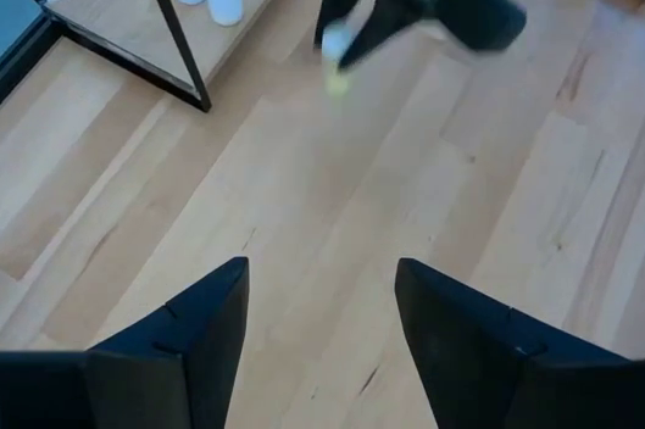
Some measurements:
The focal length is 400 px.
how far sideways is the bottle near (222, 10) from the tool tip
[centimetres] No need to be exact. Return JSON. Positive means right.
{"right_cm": -7}
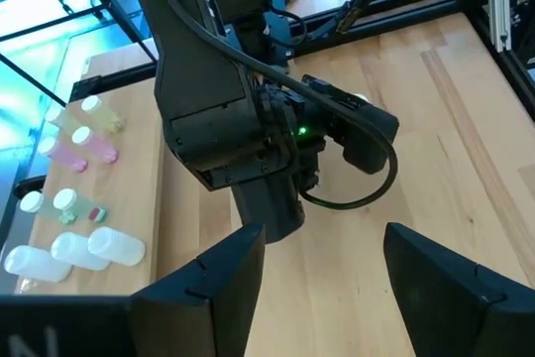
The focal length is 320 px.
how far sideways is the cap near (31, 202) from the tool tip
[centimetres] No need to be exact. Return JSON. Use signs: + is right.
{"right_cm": -34}
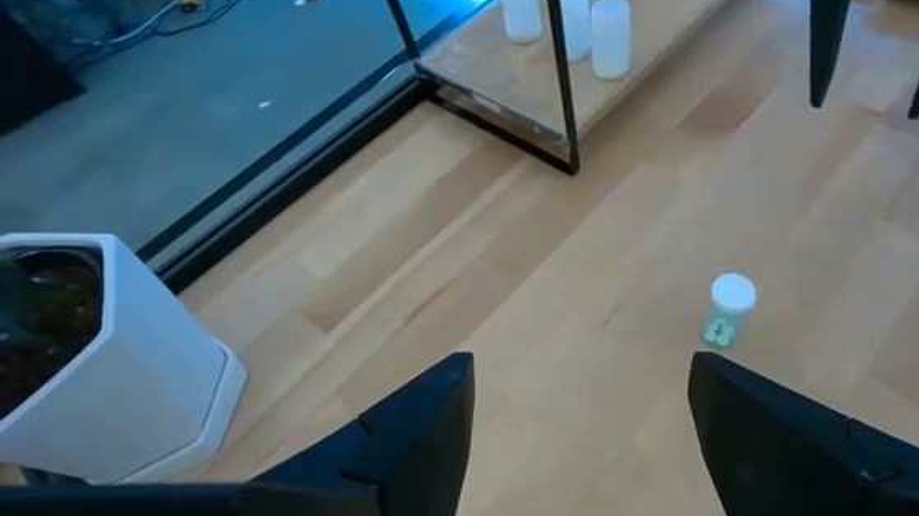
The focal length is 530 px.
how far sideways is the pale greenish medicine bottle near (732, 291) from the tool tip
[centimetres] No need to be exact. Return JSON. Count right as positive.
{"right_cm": 11}
